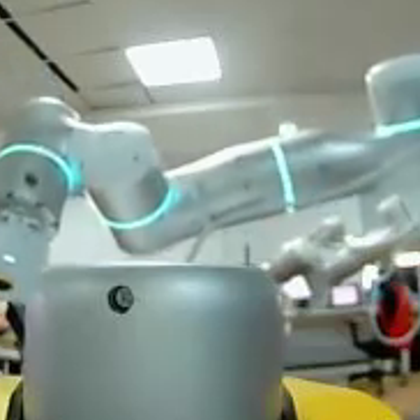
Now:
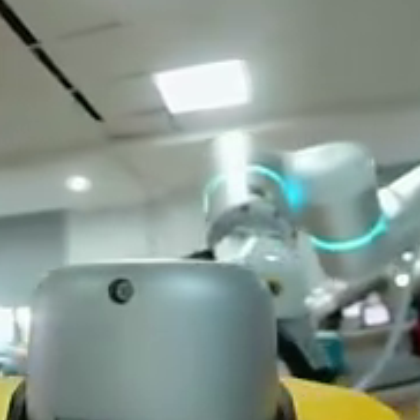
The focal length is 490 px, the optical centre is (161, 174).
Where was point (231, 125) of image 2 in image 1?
[206, 100]
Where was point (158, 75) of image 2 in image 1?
[130, 49]
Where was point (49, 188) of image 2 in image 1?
hidden
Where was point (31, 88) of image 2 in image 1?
[8, 59]
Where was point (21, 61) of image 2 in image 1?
out of view
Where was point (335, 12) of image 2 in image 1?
out of view
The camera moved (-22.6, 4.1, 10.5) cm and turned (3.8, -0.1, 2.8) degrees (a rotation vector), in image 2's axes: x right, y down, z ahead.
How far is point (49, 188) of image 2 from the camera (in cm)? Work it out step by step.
Same point in image 1: hidden, so can't triangulate
Depth ≈ 491.2 cm
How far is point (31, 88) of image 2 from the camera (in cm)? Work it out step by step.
Same point in image 1: (8, 59)
Lens distortion: too large to triangulate
Depth ≈ 322.2 cm
